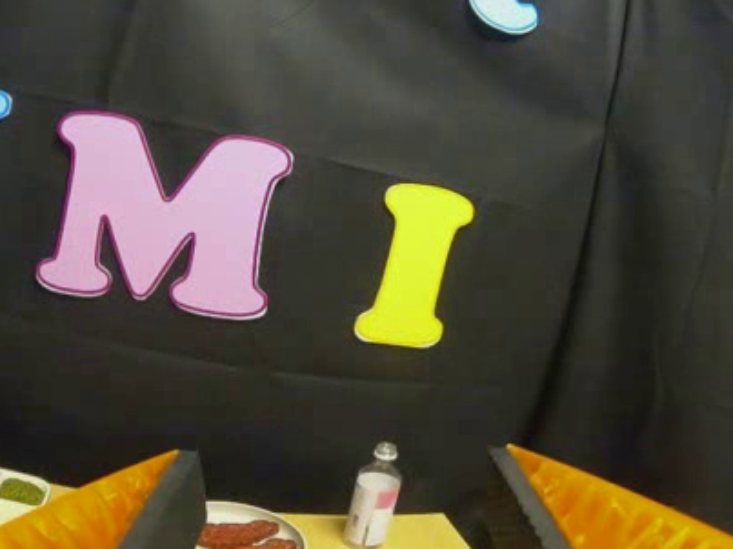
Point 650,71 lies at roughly 40.6 in from the camera.
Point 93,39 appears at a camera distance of 28.5 in.
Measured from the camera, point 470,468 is 41.6 in away.
